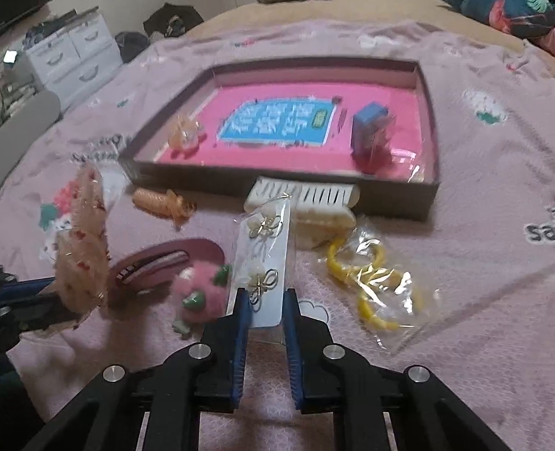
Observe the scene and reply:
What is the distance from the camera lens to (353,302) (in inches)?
6.27

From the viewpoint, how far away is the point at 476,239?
16.1cm

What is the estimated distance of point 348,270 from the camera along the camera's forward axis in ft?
0.544

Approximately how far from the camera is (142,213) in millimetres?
250

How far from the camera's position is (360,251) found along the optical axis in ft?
0.585

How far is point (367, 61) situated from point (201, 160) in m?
0.242

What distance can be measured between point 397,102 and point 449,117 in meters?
0.067

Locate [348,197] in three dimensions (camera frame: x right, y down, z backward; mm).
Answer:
(44, -18, -172)

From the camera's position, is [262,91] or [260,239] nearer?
[260,239]

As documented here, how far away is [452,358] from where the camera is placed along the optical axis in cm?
11.8

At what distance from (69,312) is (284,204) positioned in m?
0.131

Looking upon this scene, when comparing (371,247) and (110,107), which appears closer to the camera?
(371,247)

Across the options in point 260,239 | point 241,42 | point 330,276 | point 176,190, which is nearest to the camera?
point 260,239

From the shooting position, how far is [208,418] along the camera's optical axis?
125 millimetres

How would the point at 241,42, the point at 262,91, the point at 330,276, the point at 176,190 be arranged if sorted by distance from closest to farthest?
the point at 330,276
the point at 176,190
the point at 262,91
the point at 241,42

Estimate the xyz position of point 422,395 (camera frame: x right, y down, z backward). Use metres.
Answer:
(0.039, 0.044, -0.056)

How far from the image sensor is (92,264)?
0.102 metres

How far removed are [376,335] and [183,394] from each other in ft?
0.380

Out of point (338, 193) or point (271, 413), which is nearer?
point (271, 413)

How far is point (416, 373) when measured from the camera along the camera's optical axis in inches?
2.57

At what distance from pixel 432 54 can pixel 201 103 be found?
0.394 meters

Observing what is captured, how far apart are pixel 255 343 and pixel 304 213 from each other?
0.086 meters

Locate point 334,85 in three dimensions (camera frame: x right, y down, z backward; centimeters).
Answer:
(7.6, -18.4, -32.9)
